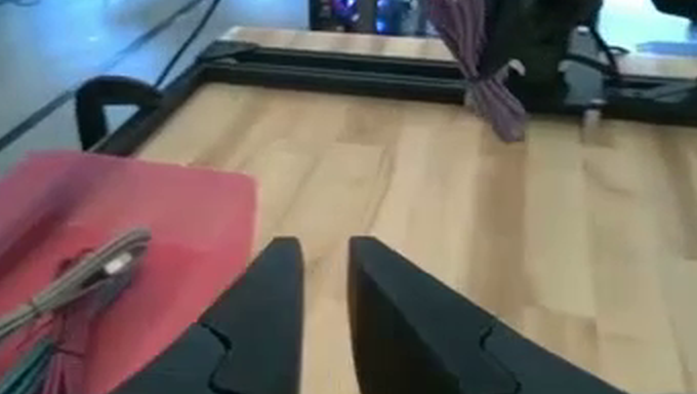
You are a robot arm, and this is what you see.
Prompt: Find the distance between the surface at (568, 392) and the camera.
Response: about 6.4 cm

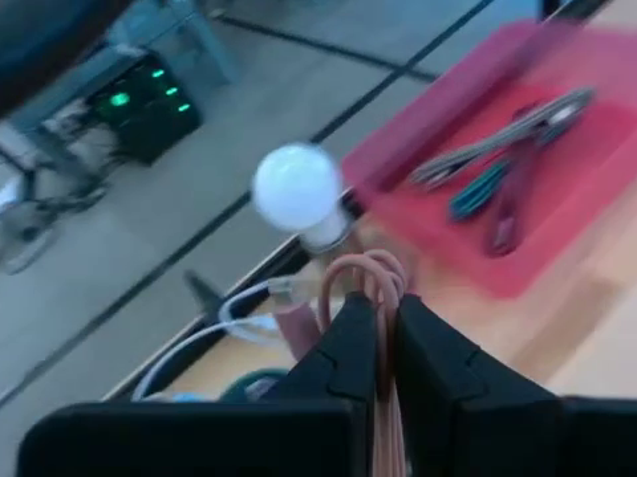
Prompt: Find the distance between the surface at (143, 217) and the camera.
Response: about 245.9 cm

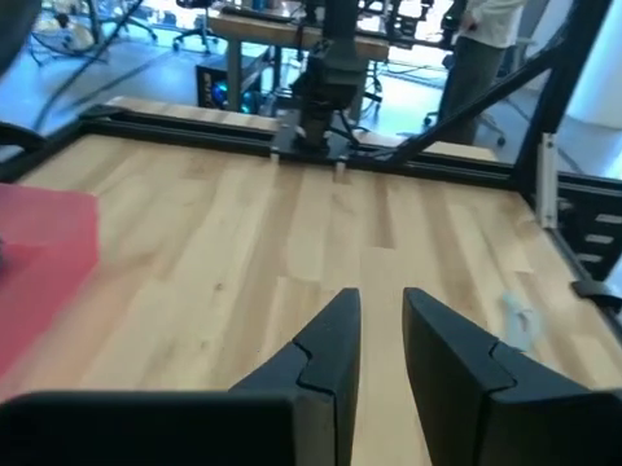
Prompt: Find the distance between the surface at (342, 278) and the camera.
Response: about 45.2 cm

